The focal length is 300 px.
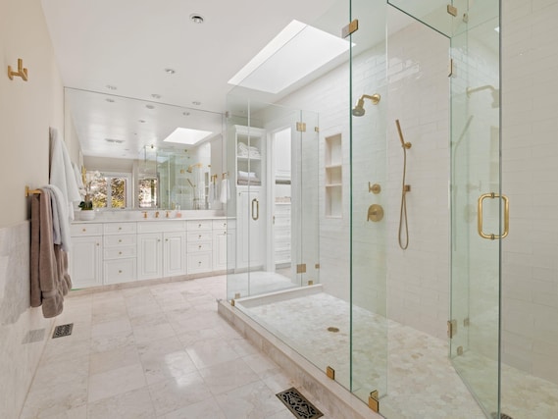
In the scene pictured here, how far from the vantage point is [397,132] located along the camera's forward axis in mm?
2672

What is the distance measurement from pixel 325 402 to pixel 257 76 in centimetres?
326

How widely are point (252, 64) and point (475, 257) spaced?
285cm

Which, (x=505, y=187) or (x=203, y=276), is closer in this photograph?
(x=505, y=187)

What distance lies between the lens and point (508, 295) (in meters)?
1.97

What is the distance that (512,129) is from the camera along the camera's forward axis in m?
1.96

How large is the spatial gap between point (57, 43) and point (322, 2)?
7.84ft

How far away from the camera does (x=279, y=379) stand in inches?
75.3

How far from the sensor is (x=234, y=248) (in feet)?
11.0

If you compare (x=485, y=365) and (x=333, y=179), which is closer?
(x=485, y=365)

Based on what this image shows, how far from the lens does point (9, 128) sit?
1530mm

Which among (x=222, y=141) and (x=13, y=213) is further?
(x=222, y=141)

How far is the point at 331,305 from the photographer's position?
3116 millimetres

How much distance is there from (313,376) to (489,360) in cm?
96

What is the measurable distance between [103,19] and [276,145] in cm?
192

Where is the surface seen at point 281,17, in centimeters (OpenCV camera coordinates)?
(2, -156, 245)

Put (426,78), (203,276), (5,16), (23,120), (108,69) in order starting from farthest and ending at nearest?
1. (203,276)
2. (108,69)
3. (426,78)
4. (23,120)
5. (5,16)

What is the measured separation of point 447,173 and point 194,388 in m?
2.34

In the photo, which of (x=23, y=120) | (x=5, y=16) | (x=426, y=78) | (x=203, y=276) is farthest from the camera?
(x=203, y=276)

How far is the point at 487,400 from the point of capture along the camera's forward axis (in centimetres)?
154

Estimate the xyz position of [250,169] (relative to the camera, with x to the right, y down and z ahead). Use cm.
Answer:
(-33, -46, 348)

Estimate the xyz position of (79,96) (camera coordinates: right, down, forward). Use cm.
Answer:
(-253, -143, 380)

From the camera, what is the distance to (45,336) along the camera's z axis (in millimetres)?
2309
